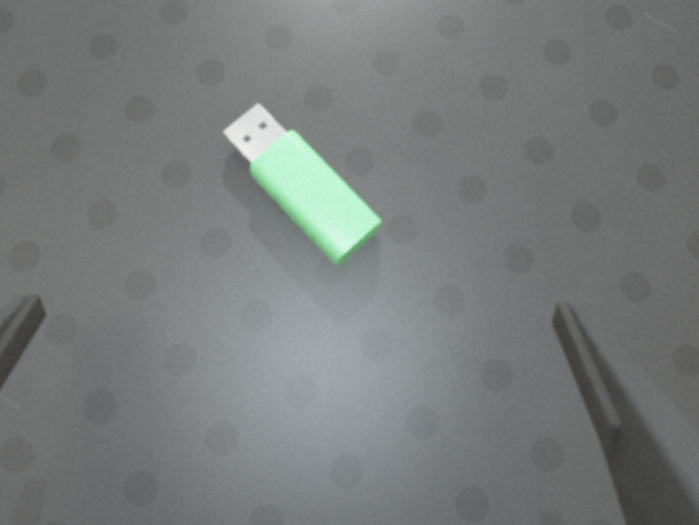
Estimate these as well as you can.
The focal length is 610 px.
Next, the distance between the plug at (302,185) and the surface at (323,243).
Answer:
0.6 in
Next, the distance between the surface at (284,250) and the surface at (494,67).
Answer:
3.0 in
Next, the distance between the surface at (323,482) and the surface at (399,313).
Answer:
1.7 in
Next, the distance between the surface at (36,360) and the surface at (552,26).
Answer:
6.4 in
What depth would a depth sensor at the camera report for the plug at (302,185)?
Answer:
5.9 in
